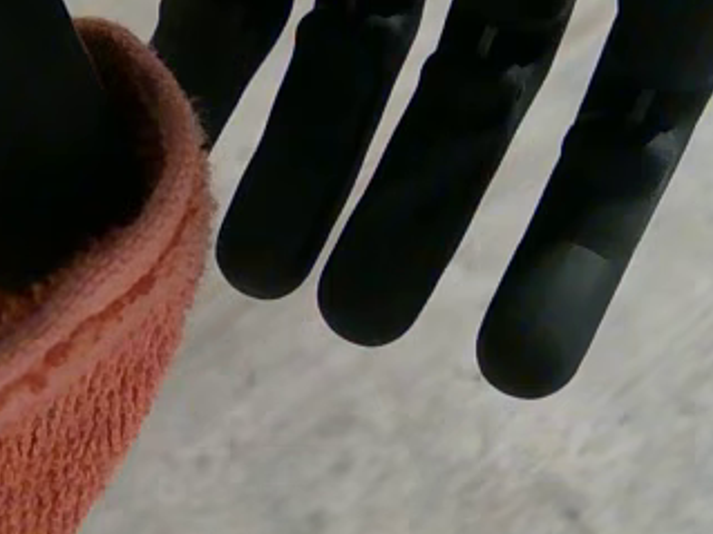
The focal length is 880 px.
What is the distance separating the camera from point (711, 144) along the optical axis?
2.540 feet

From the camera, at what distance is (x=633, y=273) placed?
0.740 m

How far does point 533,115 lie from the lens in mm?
793

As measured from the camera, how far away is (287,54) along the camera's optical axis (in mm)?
824

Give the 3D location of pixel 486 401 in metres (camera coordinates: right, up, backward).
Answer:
(0.102, -0.108, -0.710)

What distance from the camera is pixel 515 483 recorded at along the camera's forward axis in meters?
0.687

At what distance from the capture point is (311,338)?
0.734 m

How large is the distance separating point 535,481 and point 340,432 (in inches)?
6.12

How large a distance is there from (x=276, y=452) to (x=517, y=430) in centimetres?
19.2

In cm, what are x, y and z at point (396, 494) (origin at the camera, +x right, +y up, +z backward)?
(3.1, -18.0, -68.7)

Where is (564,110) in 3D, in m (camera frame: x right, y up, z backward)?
(0.174, 0.131, -0.792)

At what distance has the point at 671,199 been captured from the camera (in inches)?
29.90

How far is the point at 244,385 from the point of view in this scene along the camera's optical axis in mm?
723

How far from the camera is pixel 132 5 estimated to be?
0.852 meters
